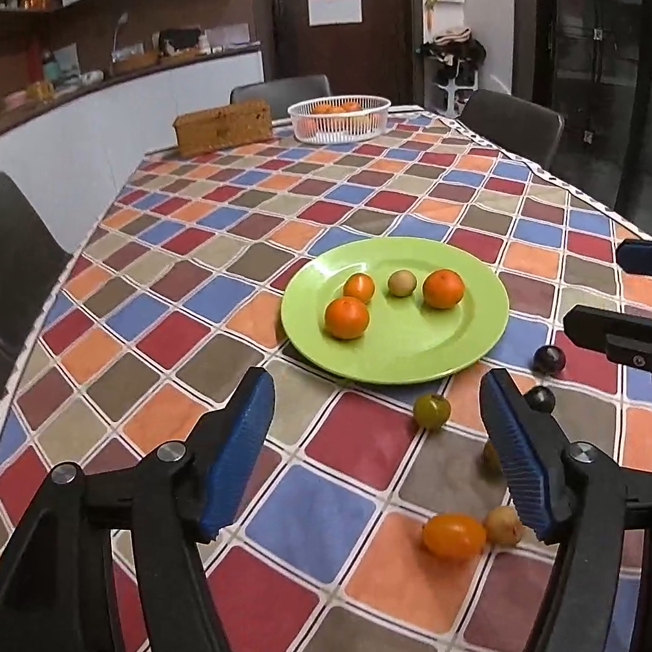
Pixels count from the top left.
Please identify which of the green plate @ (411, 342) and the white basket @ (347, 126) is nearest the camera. green plate
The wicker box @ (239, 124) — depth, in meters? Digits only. 0.907
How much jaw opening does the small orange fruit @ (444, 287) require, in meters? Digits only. 0.041
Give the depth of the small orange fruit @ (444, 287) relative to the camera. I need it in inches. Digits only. 14.6
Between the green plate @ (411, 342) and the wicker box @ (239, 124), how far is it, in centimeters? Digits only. 80.1
